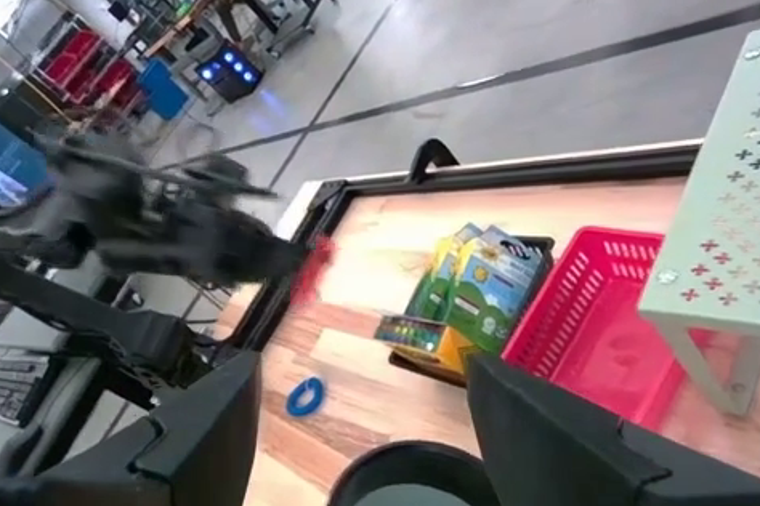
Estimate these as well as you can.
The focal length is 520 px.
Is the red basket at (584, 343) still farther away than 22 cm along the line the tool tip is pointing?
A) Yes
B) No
A)
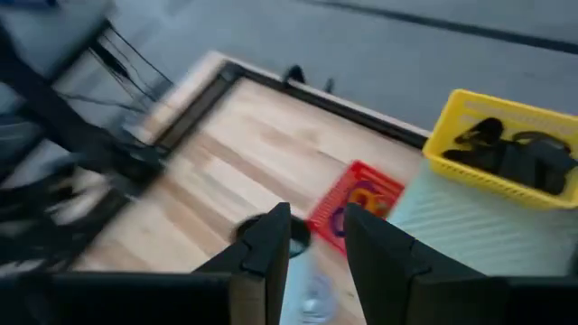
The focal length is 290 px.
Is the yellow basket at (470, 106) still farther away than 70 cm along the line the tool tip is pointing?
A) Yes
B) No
B)
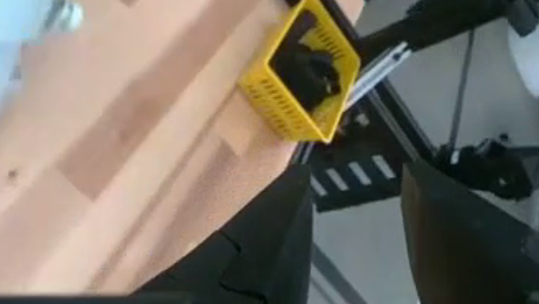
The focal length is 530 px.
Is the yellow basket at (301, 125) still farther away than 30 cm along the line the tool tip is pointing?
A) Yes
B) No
A)
